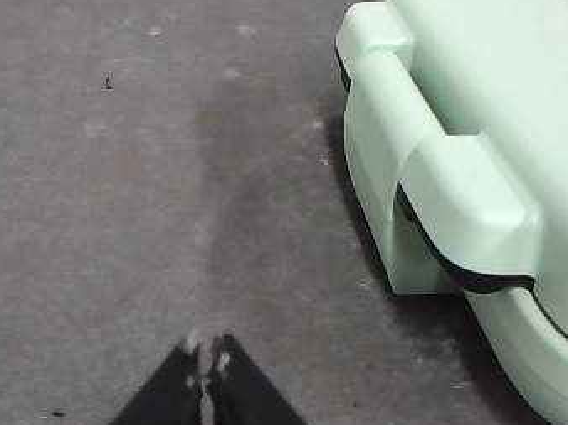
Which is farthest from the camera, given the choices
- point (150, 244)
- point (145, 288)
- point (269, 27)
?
point (269, 27)

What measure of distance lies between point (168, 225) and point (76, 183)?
0.059 m

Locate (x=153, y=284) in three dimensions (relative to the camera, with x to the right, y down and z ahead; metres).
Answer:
(-0.055, 0.031, 0.319)

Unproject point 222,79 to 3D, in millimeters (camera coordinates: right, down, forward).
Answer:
(-38, -84, 476)

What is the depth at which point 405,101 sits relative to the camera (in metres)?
0.297

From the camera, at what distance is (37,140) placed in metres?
0.405

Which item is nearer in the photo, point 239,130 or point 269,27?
point 239,130

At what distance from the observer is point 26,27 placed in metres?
0.528

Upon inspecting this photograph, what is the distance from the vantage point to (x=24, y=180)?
14.73 inches

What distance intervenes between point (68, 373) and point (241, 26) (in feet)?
1.109

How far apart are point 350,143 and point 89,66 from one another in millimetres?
215

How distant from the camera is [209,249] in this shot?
1.115 feet

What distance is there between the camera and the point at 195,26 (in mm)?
545

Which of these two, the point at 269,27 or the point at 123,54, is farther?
the point at 269,27

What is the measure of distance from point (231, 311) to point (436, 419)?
0.087 m

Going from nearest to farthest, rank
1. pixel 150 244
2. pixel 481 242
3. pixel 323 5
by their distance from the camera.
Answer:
pixel 481 242, pixel 150 244, pixel 323 5

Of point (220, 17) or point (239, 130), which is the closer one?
point (239, 130)

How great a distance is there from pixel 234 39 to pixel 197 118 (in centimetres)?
11.7

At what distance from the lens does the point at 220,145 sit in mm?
413

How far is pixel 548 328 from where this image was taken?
233 mm

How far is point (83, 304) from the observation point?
1.004 feet

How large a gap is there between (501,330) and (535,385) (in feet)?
0.062

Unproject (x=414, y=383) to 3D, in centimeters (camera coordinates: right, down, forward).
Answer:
(4.7, 6.2, 28.6)
